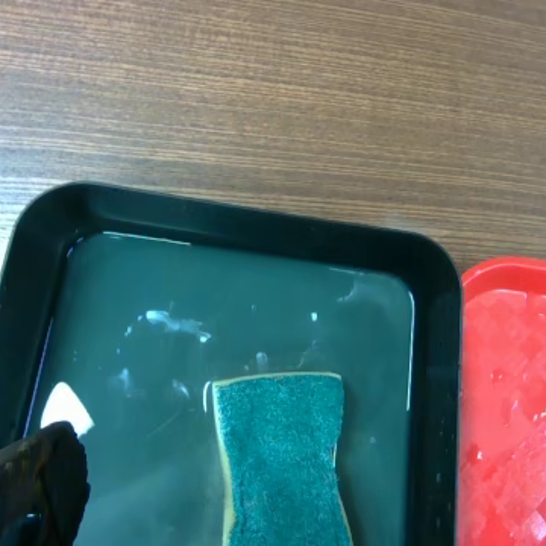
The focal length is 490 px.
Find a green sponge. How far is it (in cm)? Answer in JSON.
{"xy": [279, 408], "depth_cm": 20.1}
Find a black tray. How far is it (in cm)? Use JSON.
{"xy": [84, 210], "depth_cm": 21.4}
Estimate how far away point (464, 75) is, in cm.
30.1
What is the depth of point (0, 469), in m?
0.07
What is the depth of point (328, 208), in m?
0.26
